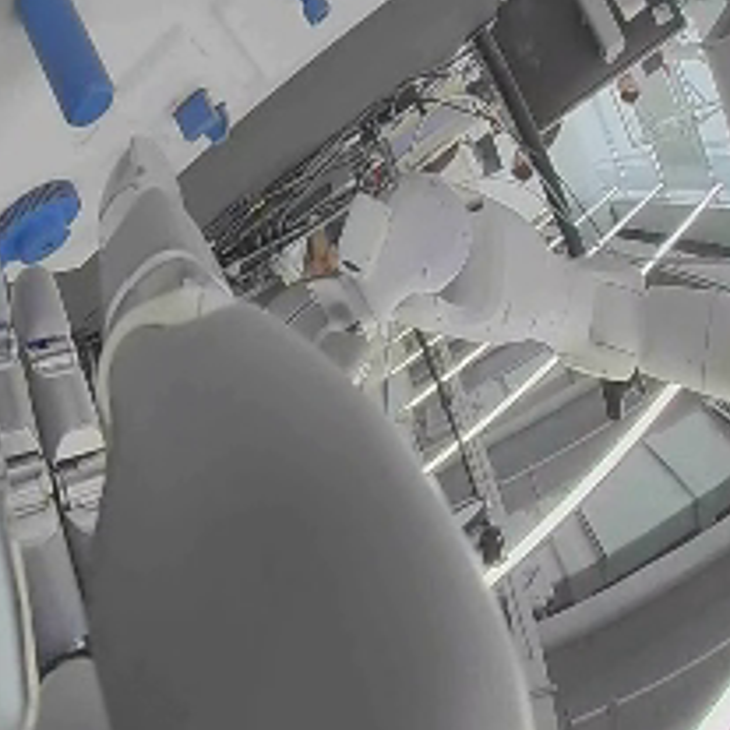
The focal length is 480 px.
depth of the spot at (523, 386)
494.3 centimeters
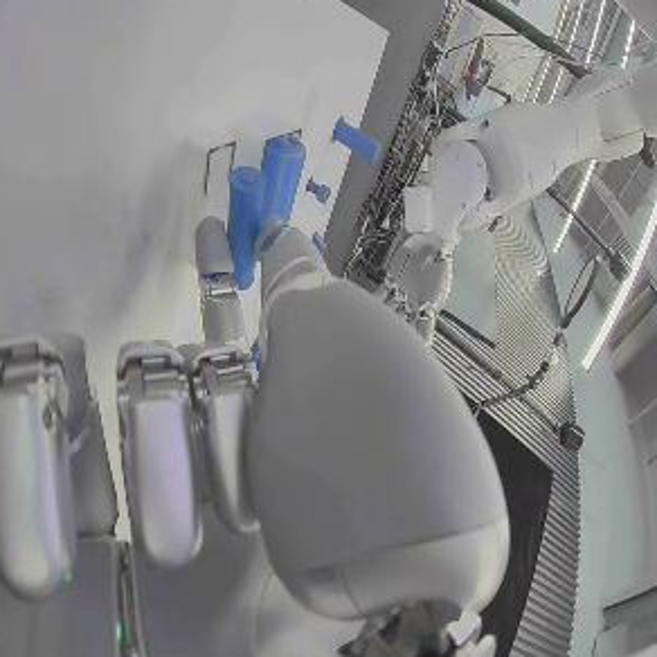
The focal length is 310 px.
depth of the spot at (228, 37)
10.3 centimeters
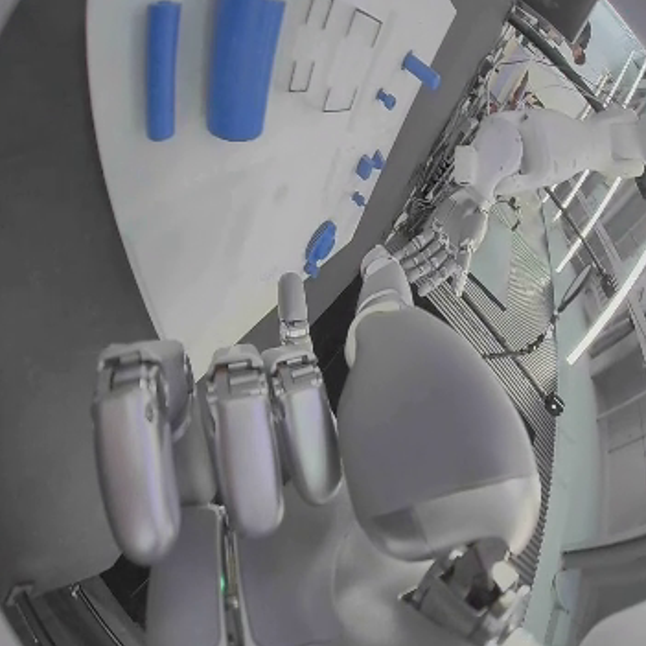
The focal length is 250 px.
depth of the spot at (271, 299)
38.0 centimeters
